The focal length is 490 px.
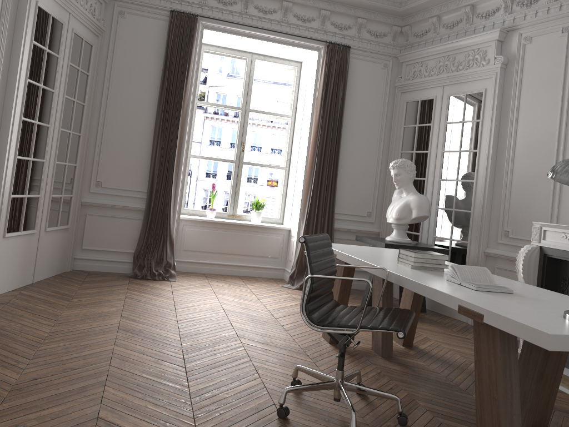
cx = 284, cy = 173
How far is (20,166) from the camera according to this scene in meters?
4.25

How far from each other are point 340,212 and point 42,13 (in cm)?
403

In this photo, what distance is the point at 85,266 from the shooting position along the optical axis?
5575mm

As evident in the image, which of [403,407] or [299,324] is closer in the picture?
[403,407]

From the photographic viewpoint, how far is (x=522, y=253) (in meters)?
4.27

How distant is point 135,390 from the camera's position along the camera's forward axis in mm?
2615

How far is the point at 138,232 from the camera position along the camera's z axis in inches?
226

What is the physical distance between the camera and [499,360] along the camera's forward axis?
2063 mm

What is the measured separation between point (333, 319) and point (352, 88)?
441 centimetres

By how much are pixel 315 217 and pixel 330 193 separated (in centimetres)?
38

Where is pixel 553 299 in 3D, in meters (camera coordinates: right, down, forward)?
(1.39, 0.65, 2.54)

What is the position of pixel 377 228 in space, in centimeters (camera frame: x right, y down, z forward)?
(124, 73, 655)

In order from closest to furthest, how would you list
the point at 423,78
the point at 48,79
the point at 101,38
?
the point at 48,79
the point at 101,38
the point at 423,78

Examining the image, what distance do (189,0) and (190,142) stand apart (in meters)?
1.79

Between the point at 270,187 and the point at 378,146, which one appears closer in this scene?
the point at 378,146

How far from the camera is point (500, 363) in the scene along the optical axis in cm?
206

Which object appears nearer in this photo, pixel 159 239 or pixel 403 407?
pixel 403 407

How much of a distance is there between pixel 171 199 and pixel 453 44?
376 cm

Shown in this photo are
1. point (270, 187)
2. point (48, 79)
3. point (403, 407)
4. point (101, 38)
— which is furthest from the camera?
point (270, 187)

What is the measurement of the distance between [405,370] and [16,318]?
283cm

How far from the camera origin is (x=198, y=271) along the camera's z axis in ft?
20.5

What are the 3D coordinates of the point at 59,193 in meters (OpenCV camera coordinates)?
(-2.30, 0.20, 5.02)

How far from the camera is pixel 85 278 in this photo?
5181 millimetres
